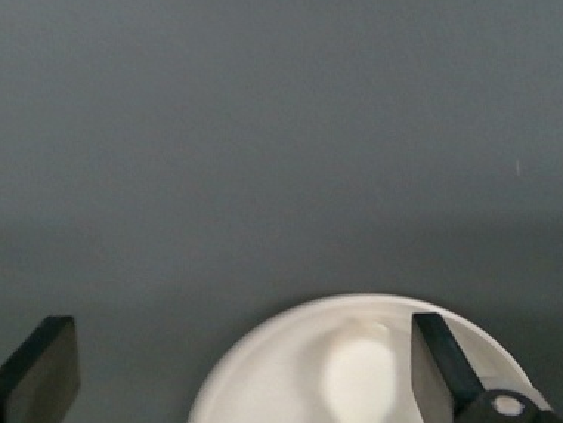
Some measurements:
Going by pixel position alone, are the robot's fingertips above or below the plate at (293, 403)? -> above
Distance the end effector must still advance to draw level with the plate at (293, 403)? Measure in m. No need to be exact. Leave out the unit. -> 0.15
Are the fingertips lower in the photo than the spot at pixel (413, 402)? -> no
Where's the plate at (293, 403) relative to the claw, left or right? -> right
